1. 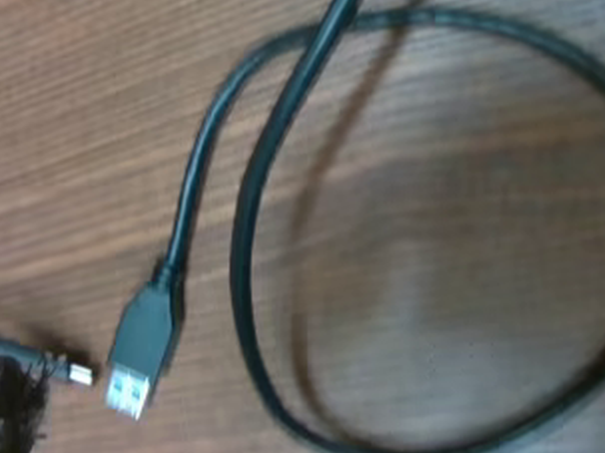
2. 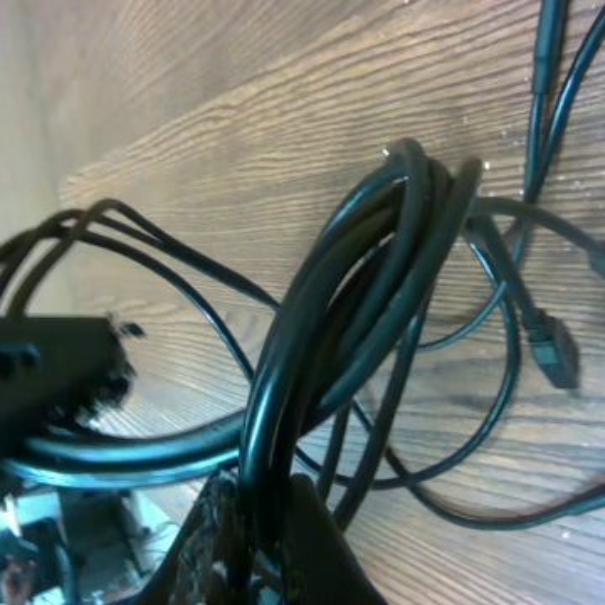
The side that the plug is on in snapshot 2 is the right.
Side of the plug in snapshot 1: left.
